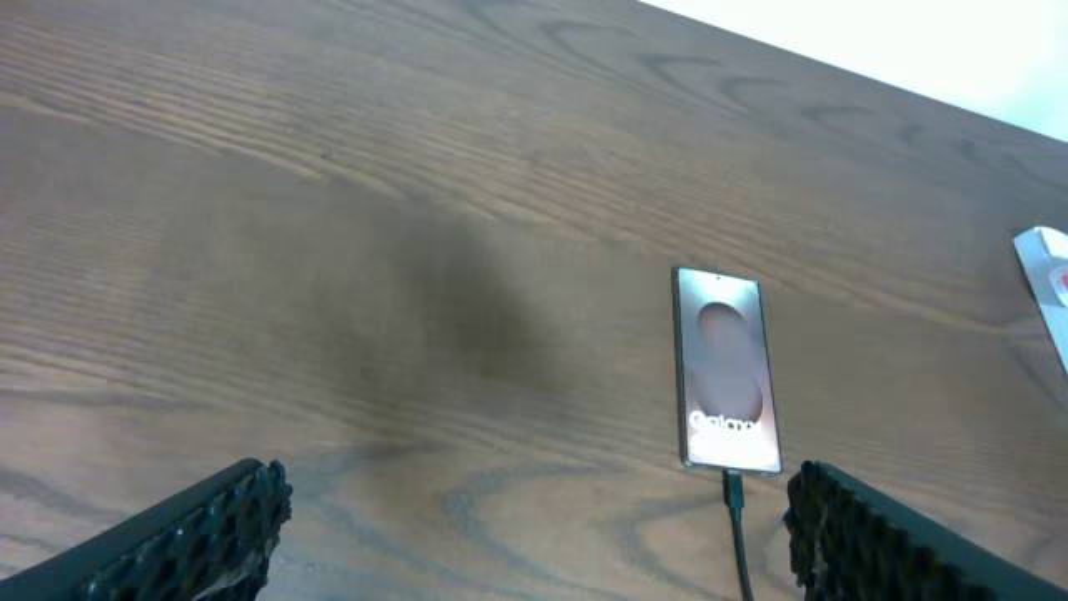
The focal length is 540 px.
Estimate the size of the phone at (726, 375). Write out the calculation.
Actual size ≈ 15.9 cm
Opposite edges: (720, 275), (732, 470)
Size in pixels = √((732 − 720)² + (470 − 275)²) = 195 px
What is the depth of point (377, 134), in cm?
44.2
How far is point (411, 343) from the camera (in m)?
0.37
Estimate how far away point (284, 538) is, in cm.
30.4
